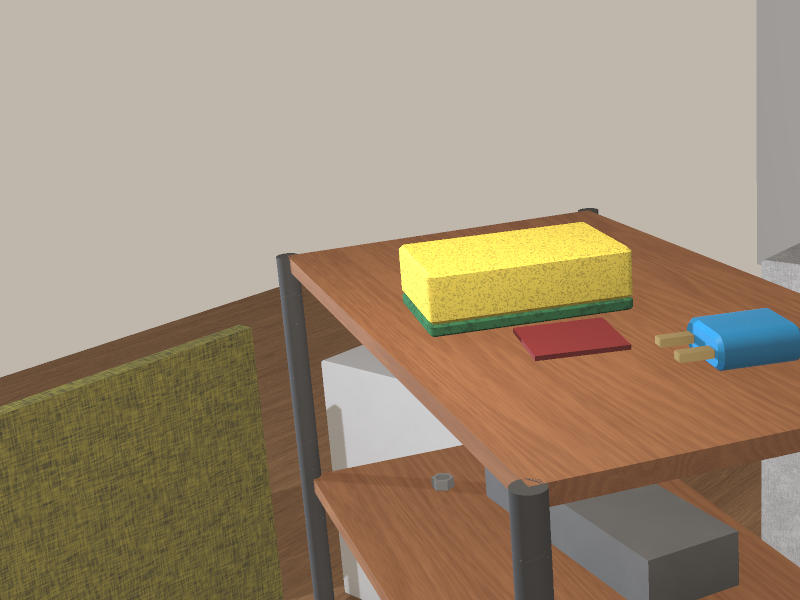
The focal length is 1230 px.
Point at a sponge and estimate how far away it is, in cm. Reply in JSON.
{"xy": [515, 278], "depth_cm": 60.6}
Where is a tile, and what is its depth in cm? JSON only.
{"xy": [570, 339], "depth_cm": 57.8}
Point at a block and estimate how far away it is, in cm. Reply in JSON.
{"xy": [643, 542], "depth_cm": 64.3}
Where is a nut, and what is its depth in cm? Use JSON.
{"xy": [442, 481], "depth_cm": 79.5}
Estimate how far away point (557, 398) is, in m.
0.51
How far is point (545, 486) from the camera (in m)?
0.43
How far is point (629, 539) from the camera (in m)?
0.65
